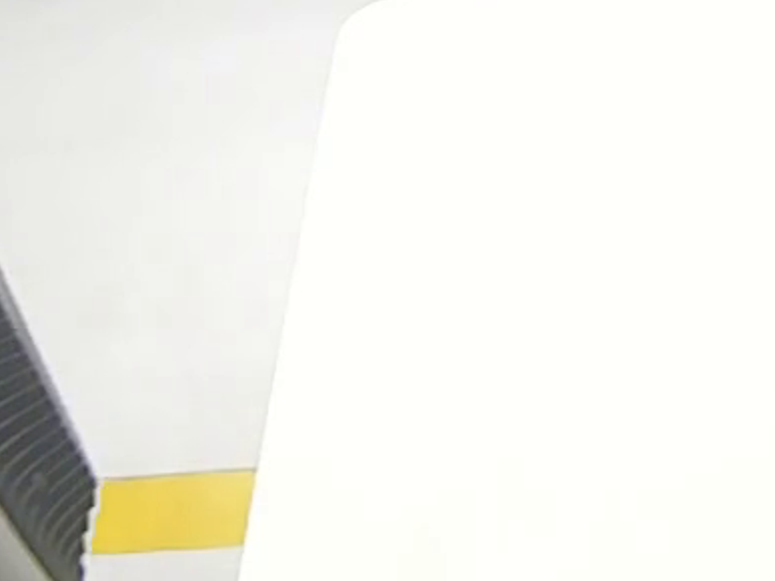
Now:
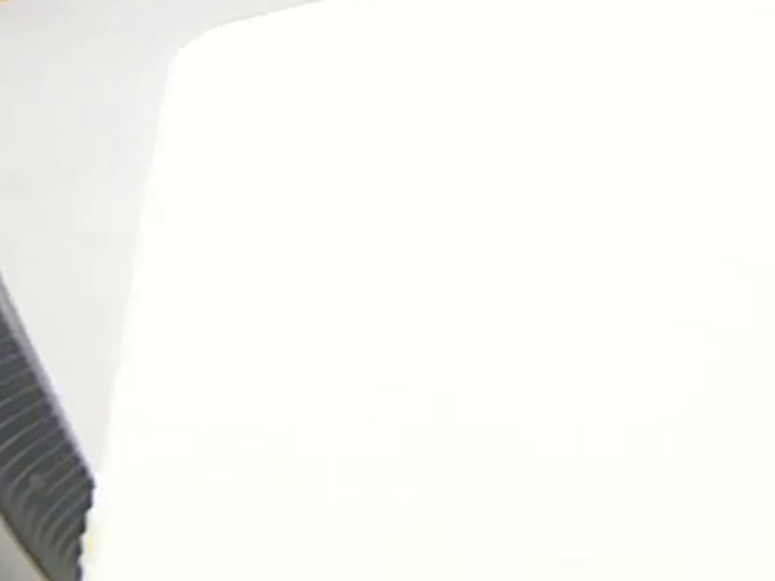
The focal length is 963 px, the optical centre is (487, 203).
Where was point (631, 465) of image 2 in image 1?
out of view
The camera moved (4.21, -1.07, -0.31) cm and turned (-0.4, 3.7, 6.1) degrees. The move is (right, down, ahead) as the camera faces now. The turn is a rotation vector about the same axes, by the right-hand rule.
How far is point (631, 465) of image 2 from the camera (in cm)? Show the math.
In image 1: out of view, so can't triangulate
Depth by eye ≈ 30.9 cm
